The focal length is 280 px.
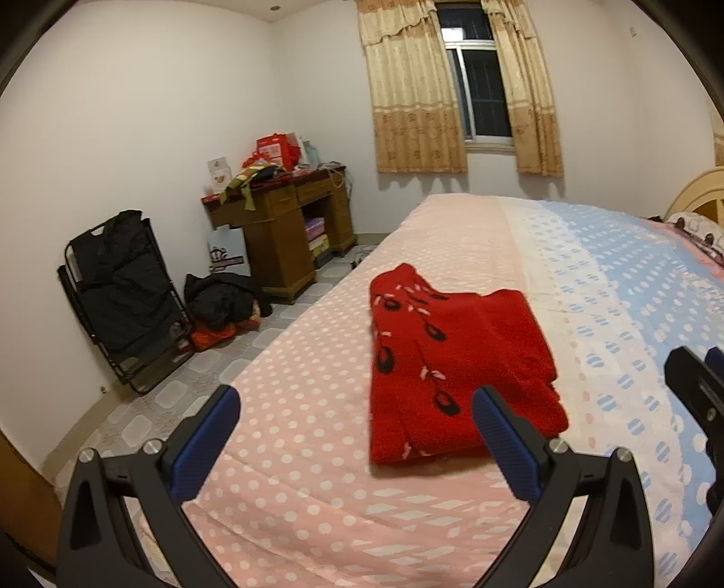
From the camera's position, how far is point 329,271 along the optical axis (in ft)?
6.96

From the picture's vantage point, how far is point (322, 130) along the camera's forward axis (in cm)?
214.6

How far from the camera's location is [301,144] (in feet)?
6.75

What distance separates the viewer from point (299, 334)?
396 mm

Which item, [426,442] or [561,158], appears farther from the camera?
[561,158]

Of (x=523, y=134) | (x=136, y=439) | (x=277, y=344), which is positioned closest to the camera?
(x=277, y=344)

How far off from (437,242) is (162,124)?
5.920 ft

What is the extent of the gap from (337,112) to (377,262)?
217.7 cm

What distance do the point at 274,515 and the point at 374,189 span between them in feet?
8.09

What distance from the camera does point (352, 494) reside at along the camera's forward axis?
0.601 feet

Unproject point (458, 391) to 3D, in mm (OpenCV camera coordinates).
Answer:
(88, 70, 216)

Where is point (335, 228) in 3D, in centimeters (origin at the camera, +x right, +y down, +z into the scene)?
(-15.5, -67.3, 223.7)

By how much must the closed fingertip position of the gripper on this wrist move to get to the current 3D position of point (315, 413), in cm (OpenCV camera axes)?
(-3.8, 6.8, 12.8)

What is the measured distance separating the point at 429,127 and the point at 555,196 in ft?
3.87

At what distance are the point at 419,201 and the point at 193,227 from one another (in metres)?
1.79

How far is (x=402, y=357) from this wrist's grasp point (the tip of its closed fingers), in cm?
11.7

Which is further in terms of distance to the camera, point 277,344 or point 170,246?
point 170,246

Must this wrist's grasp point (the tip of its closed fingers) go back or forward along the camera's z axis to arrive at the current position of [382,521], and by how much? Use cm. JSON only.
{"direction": "forward", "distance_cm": 3.2}

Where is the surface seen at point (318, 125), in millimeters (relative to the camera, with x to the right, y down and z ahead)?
(-329, -1688, 2133)

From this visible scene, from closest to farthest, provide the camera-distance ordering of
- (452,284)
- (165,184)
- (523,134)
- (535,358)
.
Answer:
(535,358) < (452,284) < (165,184) < (523,134)

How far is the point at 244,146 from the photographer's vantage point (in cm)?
181.0

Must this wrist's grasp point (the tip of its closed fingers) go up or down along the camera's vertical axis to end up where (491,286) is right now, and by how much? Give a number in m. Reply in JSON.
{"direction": "up", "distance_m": 0.076}

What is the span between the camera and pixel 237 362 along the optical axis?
4.314 ft

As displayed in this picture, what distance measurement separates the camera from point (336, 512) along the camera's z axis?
0.560 ft

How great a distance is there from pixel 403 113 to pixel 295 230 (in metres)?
1.32

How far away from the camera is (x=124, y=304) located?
101.5 cm

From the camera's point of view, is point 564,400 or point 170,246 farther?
point 170,246
